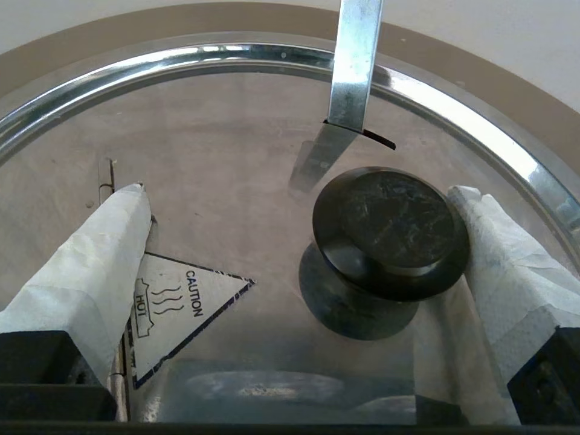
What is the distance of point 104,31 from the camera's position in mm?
164

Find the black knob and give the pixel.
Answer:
(388, 232)

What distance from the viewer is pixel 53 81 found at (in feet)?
0.47

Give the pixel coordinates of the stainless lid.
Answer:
[214,151]

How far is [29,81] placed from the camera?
0.471 feet

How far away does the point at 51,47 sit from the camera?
15.4 cm

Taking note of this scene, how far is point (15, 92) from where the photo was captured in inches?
5.46

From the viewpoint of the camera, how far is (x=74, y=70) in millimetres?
149

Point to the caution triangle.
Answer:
(177, 314)
